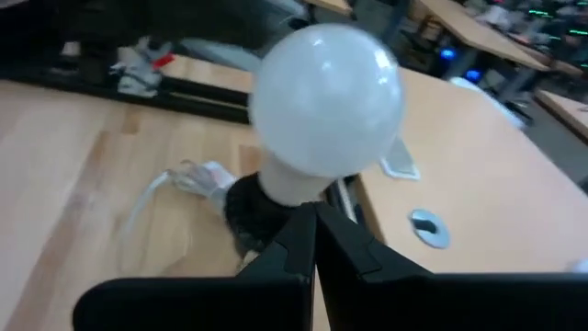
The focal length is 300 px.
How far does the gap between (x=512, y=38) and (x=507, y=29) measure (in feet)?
0.499

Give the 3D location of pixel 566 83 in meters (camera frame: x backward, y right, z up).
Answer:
(-2.947, 2.740, 0.805)

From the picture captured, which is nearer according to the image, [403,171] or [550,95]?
[403,171]

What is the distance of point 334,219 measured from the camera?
0.289 ft

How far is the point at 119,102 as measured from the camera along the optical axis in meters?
0.466

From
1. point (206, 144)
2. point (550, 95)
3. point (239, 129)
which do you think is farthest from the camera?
point (550, 95)

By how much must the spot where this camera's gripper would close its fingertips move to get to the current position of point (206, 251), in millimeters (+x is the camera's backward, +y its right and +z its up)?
(-238, -110, -83)

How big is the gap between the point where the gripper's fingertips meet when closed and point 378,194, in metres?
0.436

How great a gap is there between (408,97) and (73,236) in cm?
85.5

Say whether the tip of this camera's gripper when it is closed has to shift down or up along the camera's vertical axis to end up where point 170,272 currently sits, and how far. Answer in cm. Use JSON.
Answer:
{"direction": "down", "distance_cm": 9.7}

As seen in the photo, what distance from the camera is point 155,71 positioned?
0.502m

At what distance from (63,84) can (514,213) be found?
0.869 metres

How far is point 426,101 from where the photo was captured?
90.8 centimetres

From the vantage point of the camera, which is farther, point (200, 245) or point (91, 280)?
point (200, 245)

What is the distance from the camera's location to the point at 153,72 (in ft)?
1.639

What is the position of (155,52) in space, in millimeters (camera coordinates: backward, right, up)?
(-516, -237, 193)

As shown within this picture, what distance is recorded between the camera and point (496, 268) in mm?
495

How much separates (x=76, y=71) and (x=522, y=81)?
3329mm

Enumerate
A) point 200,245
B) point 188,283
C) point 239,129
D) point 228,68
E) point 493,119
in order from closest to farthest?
1. point 188,283
2. point 200,245
3. point 239,129
4. point 228,68
5. point 493,119

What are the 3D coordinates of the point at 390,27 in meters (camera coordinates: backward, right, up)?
(-3.324, 1.111, 1.532)

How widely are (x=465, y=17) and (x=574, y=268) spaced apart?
2.756m

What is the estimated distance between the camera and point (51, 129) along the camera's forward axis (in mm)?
390

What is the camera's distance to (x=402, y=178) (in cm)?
58.0

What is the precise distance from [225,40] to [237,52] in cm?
65.1

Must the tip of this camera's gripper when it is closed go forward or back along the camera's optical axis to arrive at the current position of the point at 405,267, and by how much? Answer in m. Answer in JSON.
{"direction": "back", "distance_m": 0.048}

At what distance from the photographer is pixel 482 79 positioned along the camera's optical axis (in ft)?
9.650

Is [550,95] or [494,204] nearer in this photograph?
[494,204]
